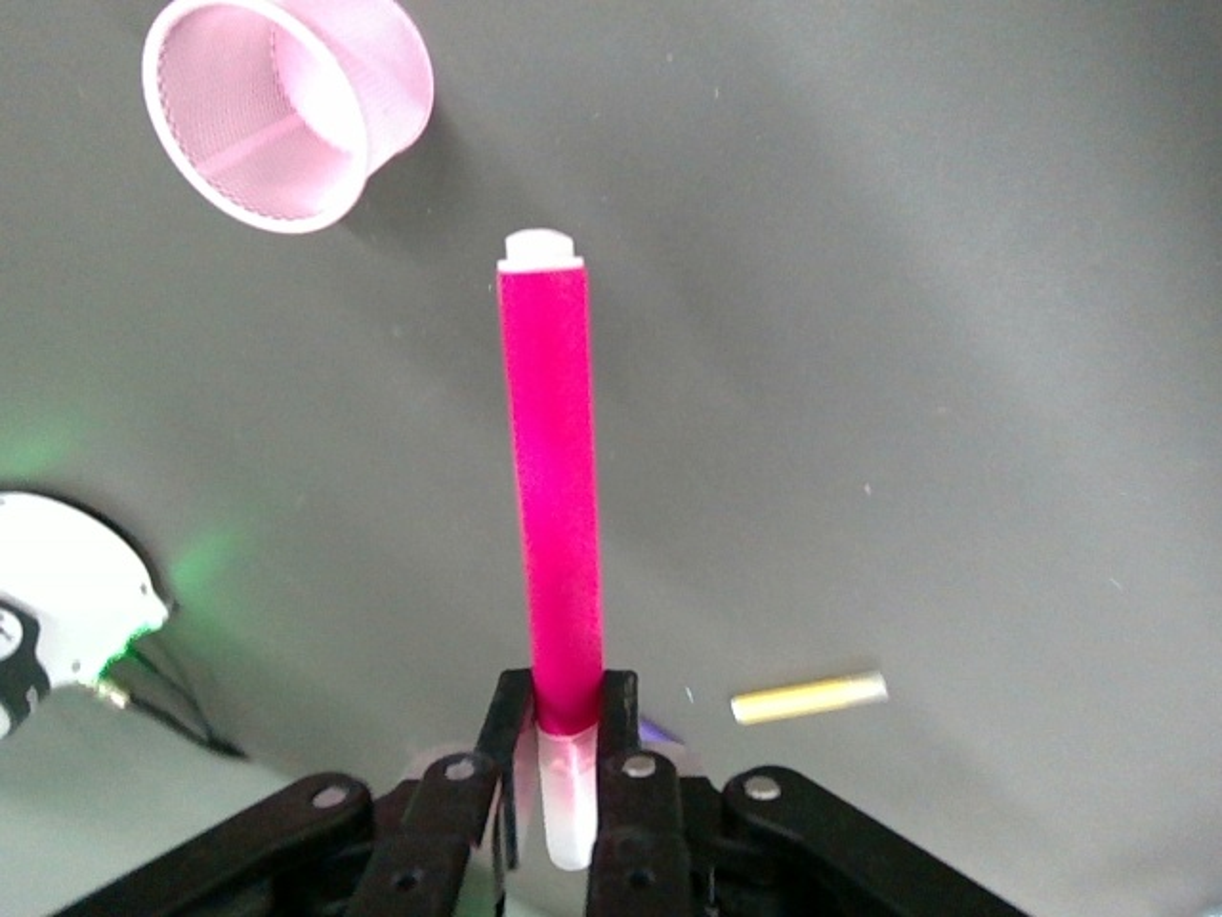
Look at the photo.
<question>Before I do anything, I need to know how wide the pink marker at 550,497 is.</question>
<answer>0.013 m.</answer>
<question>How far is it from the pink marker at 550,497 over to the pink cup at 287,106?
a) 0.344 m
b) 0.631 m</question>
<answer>a</answer>
